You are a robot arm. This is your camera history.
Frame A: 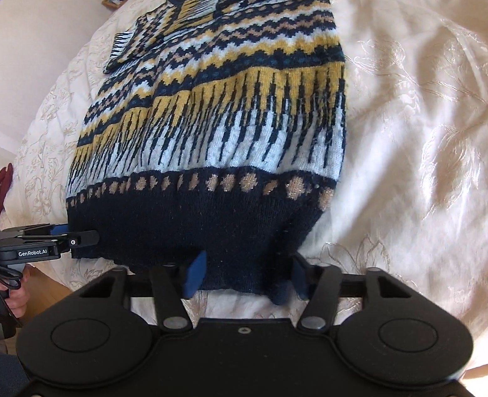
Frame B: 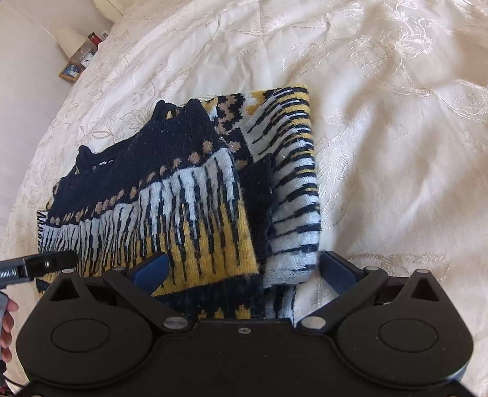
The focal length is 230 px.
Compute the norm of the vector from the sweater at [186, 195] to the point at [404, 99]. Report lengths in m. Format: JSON {"answer_m": 0.171}
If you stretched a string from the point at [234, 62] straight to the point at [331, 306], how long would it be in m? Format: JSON {"answer_m": 0.248}
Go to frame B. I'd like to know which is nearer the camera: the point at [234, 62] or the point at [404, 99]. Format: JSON {"answer": "point at [404, 99]"}
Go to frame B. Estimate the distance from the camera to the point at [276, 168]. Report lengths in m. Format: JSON {"answer_m": 0.146}
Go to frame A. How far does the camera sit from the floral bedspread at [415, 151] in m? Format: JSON {"answer_m": 0.119}
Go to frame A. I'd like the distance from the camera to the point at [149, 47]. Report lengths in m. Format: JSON {"answer_m": 0.314}
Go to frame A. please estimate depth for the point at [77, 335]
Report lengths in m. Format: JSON {"answer_m": 0.042}
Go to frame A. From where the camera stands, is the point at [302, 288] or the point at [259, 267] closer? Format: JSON {"answer": "point at [302, 288]"}
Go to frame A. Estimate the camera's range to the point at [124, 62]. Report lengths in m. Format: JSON {"answer_m": 0.343}
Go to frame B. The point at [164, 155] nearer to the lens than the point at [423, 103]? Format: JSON {"answer": false}
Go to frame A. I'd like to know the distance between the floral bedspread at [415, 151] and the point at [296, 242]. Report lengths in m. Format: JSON {"answer_m": 0.100}
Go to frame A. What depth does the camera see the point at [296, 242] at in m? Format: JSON {"answer_m": 0.146}
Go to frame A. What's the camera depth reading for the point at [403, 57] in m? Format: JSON {"answer_m": 0.129}
